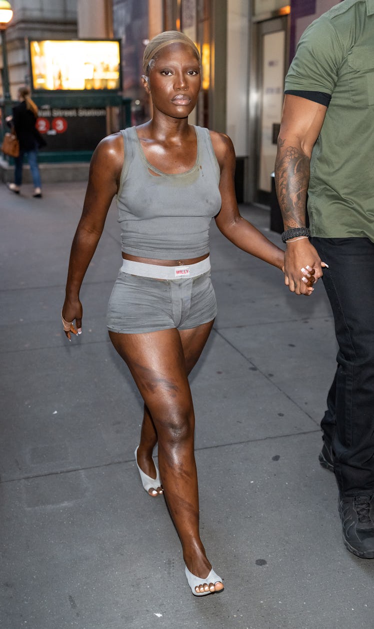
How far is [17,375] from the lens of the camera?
5027 millimetres

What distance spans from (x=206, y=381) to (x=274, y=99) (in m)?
7.84

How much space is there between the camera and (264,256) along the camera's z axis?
9.71ft

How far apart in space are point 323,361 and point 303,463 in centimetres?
156

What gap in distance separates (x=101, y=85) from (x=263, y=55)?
6.18 metres

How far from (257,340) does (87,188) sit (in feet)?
10.3

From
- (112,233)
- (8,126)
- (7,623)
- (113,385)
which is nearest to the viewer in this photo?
(7,623)

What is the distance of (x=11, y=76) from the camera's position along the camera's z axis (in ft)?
111

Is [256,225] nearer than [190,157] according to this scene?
No

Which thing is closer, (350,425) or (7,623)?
(7,623)

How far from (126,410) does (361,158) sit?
2.25 metres

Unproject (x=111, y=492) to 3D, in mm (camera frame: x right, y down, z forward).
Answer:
(-367, 863, 3486)

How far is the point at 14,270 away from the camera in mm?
8094

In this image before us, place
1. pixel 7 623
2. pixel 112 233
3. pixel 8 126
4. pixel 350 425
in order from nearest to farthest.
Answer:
pixel 7 623, pixel 350 425, pixel 112 233, pixel 8 126

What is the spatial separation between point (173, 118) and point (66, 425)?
215 cm

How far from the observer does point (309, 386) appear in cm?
475

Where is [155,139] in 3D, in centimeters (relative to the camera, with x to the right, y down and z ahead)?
(-12, -67, 274)

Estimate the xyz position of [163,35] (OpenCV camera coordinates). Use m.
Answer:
(-0.09, -1.04, 2.68)

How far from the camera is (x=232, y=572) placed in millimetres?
2873

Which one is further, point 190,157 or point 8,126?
point 8,126

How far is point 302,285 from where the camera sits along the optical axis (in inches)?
107

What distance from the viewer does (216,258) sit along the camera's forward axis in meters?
8.62

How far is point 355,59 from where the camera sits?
2746 millimetres
